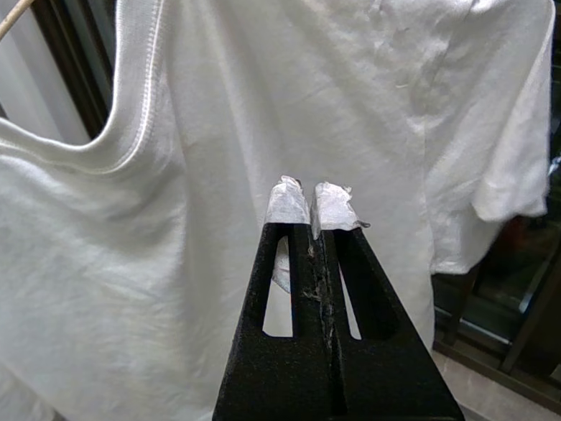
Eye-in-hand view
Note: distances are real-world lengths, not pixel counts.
Give an estimate of the distance between pixel (524, 376) and pixel (537, 386).
1.2in.
depth from camera for pixel (537, 386)
37.7in.
Give an estimate of the distance between pixel (490, 330) and pixel (450, 346).
3.8in.
